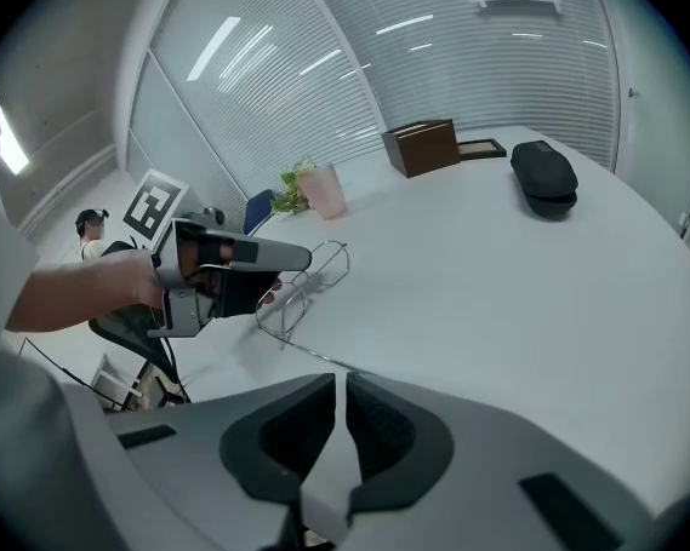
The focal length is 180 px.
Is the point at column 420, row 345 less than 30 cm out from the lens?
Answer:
Yes.
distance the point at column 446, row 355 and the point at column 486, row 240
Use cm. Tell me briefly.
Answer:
Roughly 13.2 cm in a straight line.
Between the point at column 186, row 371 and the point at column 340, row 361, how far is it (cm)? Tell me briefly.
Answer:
29.5 cm or so.
